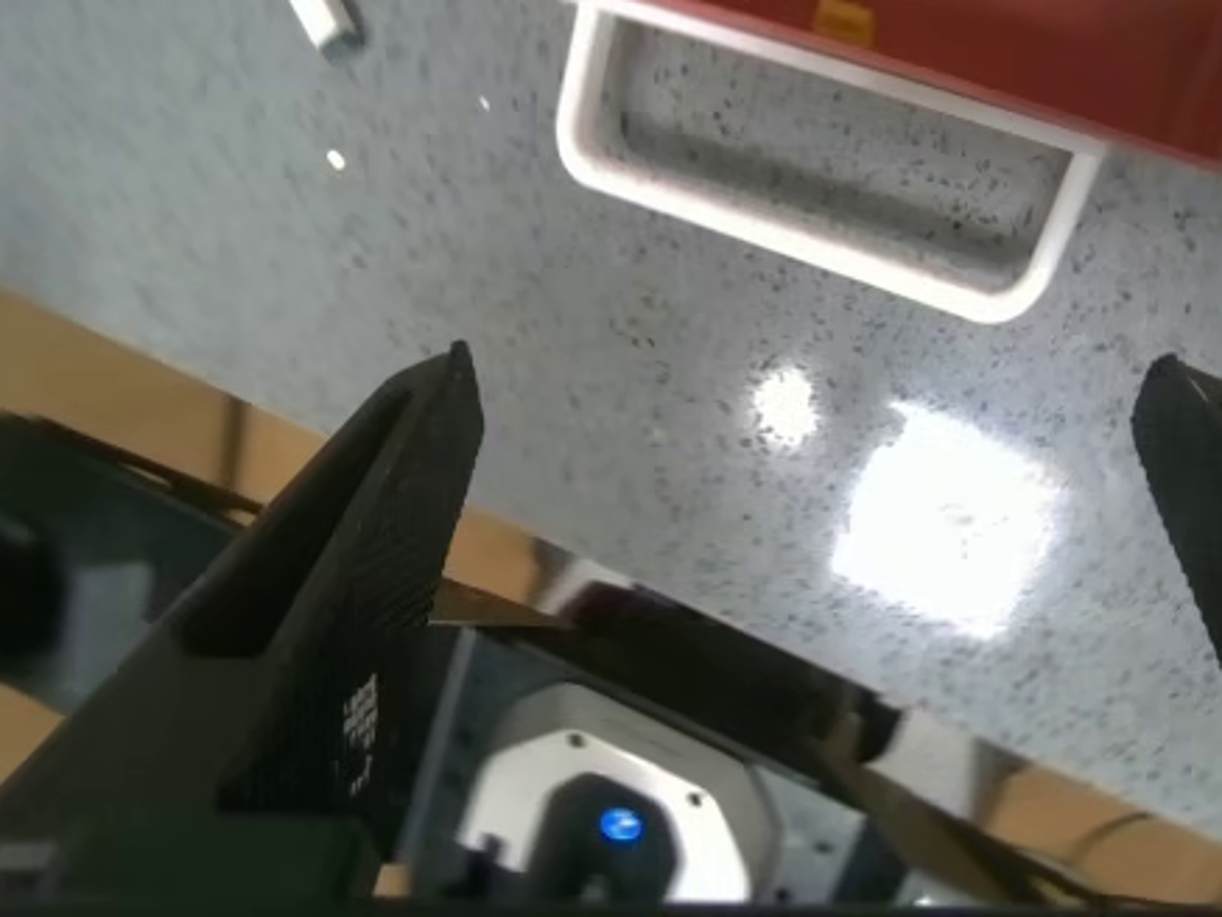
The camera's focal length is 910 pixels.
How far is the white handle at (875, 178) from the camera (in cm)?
25.5
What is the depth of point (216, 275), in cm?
36.4
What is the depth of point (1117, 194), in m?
0.26
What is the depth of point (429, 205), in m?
0.33
